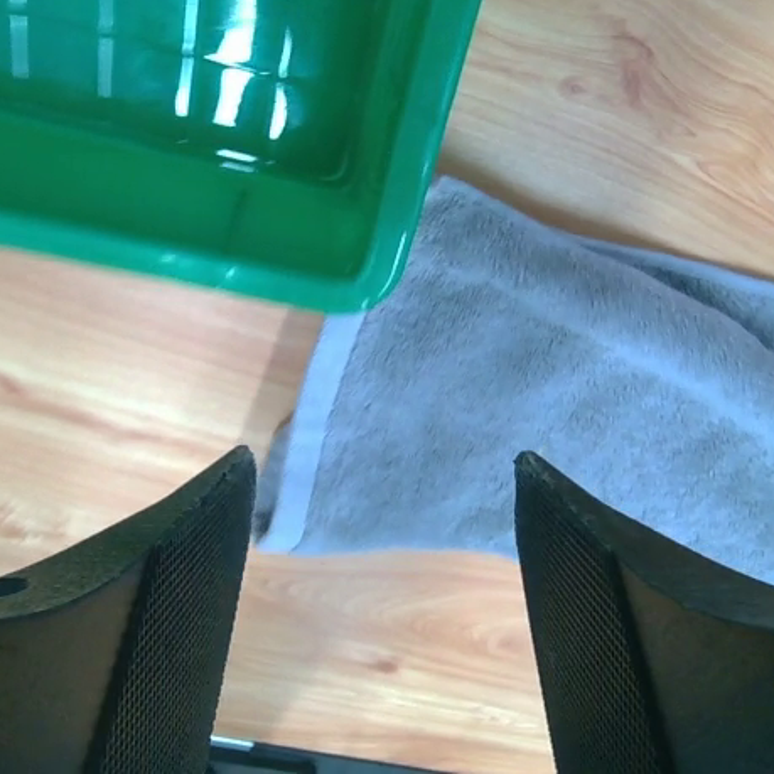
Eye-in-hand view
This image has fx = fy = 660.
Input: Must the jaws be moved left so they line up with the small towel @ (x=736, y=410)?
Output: No
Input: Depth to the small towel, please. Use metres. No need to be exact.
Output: Around 0.29 m
